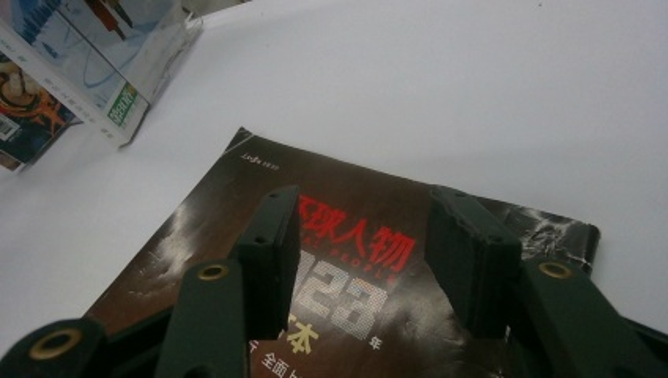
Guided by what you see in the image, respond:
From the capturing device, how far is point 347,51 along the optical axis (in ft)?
0.877

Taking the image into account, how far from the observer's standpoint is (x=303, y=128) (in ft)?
0.761

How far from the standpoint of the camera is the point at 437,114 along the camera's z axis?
198 millimetres

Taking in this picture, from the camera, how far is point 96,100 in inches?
10.85

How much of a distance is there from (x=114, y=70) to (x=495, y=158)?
31.0 centimetres

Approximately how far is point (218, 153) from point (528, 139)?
0.198 metres

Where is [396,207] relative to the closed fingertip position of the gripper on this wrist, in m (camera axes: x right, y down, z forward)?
(0.022, 0.002, 0.055)

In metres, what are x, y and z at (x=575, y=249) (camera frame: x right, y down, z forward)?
(0.090, 0.022, 0.126)

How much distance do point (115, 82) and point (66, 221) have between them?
0.401 ft

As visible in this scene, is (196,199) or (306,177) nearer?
(306,177)

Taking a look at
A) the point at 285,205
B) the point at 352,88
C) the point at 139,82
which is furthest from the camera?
the point at 139,82

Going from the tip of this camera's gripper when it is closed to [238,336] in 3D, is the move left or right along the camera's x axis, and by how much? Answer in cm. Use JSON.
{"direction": "left", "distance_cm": 2.3}

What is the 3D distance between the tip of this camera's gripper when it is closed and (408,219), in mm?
56

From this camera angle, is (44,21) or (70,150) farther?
(70,150)

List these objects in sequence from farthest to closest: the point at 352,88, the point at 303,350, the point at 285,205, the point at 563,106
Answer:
the point at 352,88
the point at 563,106
the point at 303,350
the point at 285,205

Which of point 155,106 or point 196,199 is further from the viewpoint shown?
point 155,106

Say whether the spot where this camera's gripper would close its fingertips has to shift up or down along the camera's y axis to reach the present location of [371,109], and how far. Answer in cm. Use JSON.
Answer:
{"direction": "up", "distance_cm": 5.8}

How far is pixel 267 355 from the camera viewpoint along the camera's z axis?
148mm

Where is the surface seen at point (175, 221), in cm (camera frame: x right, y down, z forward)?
(-9.9, 2.0, 21.4)

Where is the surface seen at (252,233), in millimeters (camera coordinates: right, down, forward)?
(-18, 10, 75)

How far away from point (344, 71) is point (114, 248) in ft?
0.663

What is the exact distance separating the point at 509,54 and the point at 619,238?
0.414 ft

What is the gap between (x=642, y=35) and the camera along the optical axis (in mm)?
181

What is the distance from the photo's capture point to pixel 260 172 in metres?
0.214

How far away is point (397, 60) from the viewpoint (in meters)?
0.239

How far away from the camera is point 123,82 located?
30.2cm

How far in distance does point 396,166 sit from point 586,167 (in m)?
0.086
